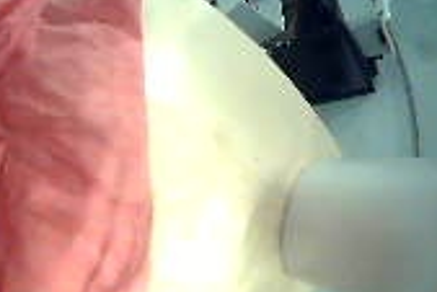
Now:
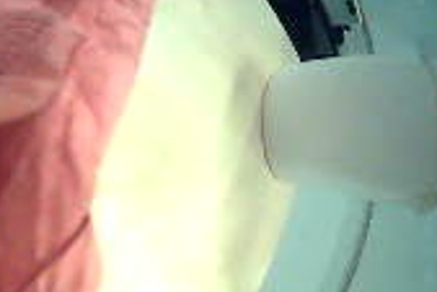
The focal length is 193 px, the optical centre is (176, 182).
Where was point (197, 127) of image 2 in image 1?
[210, 272]
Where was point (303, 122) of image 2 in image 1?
[321, 250]
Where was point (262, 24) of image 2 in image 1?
[290, 120]
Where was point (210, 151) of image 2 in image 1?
[223, 285]
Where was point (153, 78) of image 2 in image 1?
[167, 248]
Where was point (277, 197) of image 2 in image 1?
[298, 290]
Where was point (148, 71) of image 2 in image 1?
[161, 242]
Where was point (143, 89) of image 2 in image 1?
[157, 260]
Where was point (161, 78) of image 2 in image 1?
[174, 245]
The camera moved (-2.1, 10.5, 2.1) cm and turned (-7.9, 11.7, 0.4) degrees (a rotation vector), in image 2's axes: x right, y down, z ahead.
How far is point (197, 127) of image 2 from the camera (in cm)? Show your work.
Same point in image 1: (210, 272)
Lens distortion: too large to triangulate
Estimated depth ~ 15.8 cm
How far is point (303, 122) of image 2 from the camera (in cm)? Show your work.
Same point in image 1: (321, 250)
Lens distortion: too large to triangulate
Estimated depth ~ 17.2 cm
